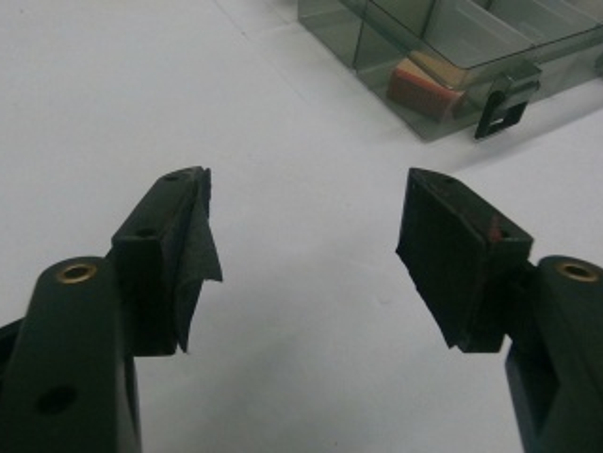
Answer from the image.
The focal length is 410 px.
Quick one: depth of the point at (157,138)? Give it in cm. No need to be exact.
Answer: 19
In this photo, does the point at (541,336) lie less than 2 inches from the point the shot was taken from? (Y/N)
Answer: N
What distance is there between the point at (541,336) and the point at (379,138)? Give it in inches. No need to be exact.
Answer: 6
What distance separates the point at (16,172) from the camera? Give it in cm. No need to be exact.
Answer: 16
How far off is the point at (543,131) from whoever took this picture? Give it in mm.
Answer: 220
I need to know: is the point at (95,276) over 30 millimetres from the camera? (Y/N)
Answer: Y
